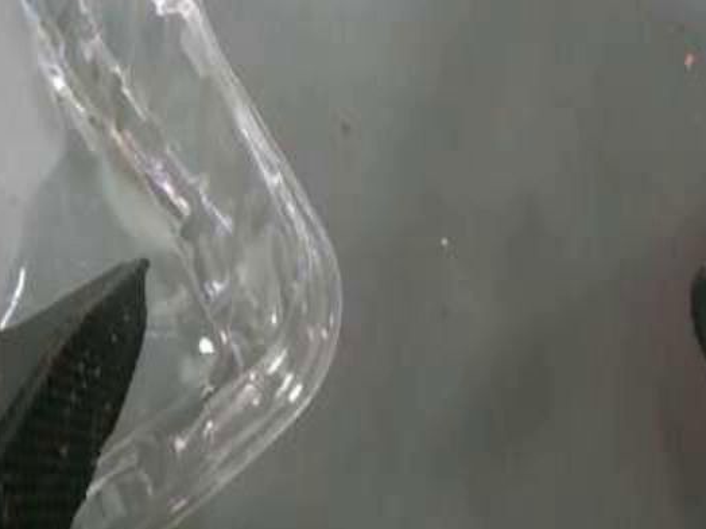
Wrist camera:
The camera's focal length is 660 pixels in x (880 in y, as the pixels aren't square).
the surface at x=93, y=334 camera distance - 9.8 centimetres
estimated depth of the surface at x=667, y=189 - 20.5 centimetres
closer: the surface at x=111, y=522 or the surface at x=119, y=327 - the surface at x=119, y=327
front-most of the surface at x=41, y=419, the surface at x=654, y=428 - the surface at x=41, y=419
the surface at x=578, y=257 distance from lens - 18.5 centimetres
d(the surface at x=667, y=189, the surface at x=111, y=522) - 17.4 centimetres
